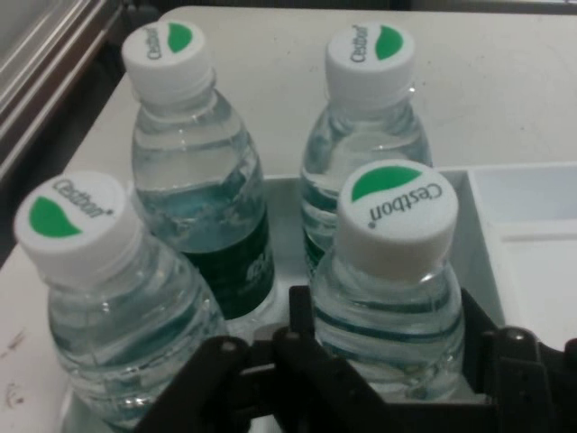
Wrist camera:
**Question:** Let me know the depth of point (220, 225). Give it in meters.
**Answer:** 0.246m

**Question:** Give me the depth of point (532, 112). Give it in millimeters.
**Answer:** 441mm

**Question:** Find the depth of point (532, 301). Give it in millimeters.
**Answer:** 250mm

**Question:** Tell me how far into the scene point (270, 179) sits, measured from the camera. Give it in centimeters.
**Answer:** 30.5cm

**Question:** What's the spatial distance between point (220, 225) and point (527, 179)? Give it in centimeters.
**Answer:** 17.2cm

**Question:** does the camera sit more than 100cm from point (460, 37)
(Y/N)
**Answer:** N

